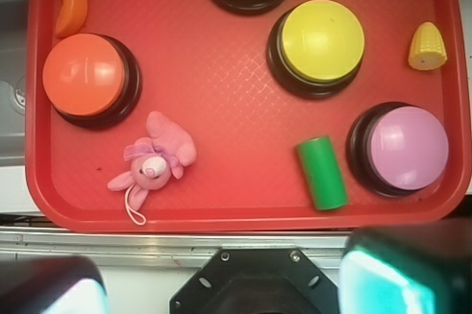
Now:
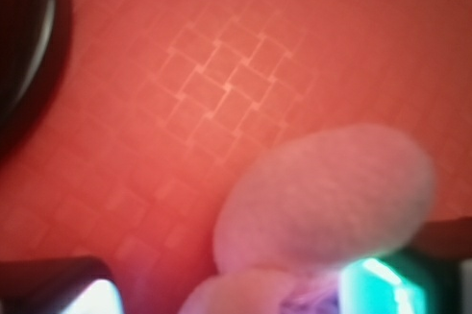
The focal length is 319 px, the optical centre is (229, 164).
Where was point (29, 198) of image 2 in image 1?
[123, 131]
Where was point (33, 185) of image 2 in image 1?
[124, 128]
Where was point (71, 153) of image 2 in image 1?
[135, 122]
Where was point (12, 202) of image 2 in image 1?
[118, 131]
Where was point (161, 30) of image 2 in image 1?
[165, 92]
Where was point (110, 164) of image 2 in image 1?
[145, 127]
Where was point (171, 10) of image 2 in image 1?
[169, 87]
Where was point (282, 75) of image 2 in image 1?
[196, 111]
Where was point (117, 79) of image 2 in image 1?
[151, 104]
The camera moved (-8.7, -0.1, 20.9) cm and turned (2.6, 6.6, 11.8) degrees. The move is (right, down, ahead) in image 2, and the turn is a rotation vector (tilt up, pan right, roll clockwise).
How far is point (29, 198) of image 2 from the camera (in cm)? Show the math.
In image 1: (123, 131)
Lens distortion: too large to triangulate
Depth ≈ 7.5 cm
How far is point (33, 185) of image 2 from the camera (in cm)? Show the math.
In image 1: (124, 128)
Lens distortion: too large to triangulate
Depth ≈ 7.5 cm
